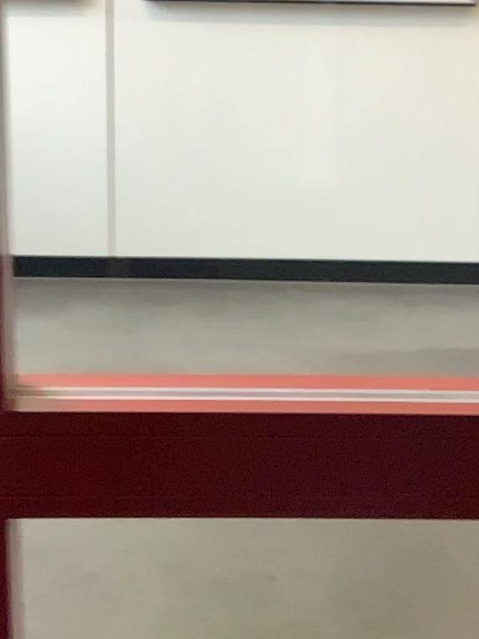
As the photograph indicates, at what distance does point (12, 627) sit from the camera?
239 cm

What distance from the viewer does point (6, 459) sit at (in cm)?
102

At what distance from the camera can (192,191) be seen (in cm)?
377

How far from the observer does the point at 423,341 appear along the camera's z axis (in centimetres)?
371

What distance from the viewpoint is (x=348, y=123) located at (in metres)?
3.72

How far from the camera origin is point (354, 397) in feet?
3.31

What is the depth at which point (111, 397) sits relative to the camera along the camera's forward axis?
1.02 meters
